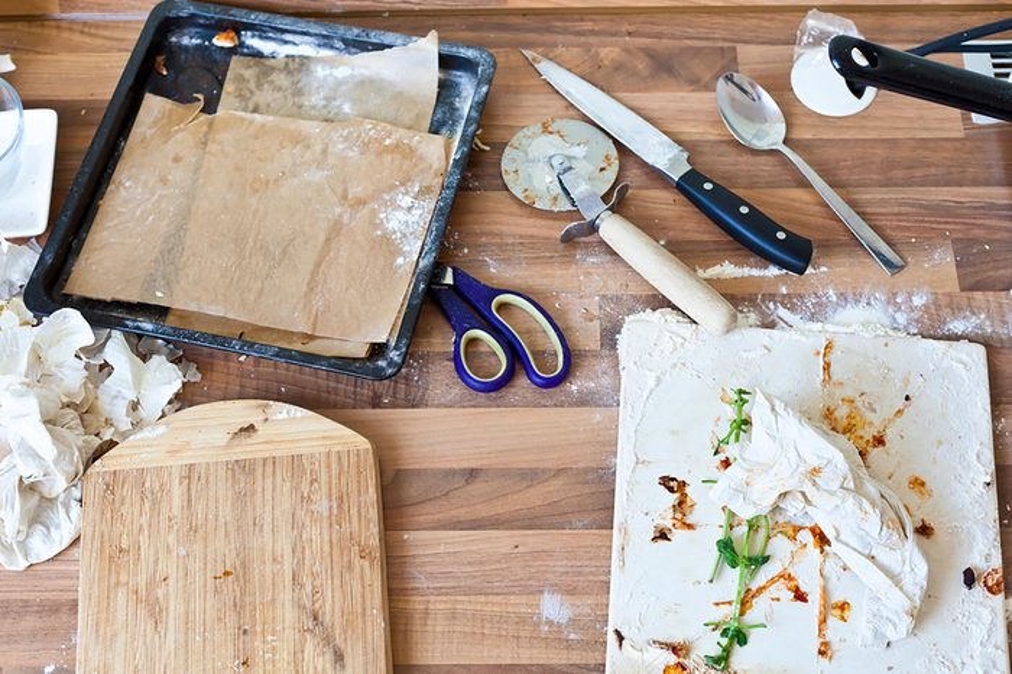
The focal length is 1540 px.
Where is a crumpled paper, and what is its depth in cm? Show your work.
Pixel: (834, 508)
Edge pixels: (753, 404), (918, 606)
Size in the image = √((918 − 753)² + (606 − 404)²) = 261 px
Real size ≈ 18.2 cm
Depth = focal length × real size ÷ size in the image = 1540 × 18.2 ÷ 261 = 107.4 cm
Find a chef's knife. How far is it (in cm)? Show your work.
Pixel: (680, 171)
Edge pixels: (521, 49), (807, 266)
Size in the image = √((807 − 521)² + (266 − 49)²) = 359 px
Real size ≈ 28.0 cm
Depth = focal length × real size ÷ size in the image = 1540 × 28.0 ÷ 359 = 120.1 cm
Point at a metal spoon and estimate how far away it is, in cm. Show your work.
Pixel: (771, 136)
Edge pixels: (719, 80), (898, 271)
Size in the image = √((898 − 719)² + (271 − 80)²) = 262 px
Real size ≈ 21.0 cm
Depth = focal length × real size ÷ size in the image = 1540 × 21.0 ÷ 262 = 123.4 cm
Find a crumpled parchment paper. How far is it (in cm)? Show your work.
Pixel: (340, 86)
Edge pixels: (221, 91), (438, 83)
Size in the image = √((438 − 221)² + (91 − 83)²) = 217 px
Real size ≈ 17.5 cm
Depth = focal length × real size ÷ size in the image = 1540 × 17.5 ÷ 217 = 124.2 cm
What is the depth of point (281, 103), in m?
1.25
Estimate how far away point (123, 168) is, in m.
1.22
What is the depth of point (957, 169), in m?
1.24
